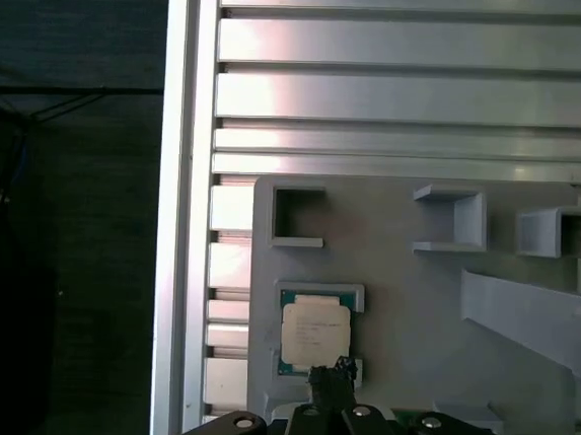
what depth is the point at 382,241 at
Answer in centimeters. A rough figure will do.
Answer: Depth: 27 centimeters.
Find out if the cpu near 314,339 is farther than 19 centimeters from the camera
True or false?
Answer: true
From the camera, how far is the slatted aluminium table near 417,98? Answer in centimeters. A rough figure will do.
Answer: About 28 centimeters from the camera.
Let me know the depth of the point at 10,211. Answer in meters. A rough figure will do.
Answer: Around 1.18 meters.
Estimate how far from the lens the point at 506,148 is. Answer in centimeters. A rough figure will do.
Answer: Maybe 27 centimeters.
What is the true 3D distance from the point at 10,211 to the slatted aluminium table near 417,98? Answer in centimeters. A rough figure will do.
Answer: Around 128 centimeters, point to point.
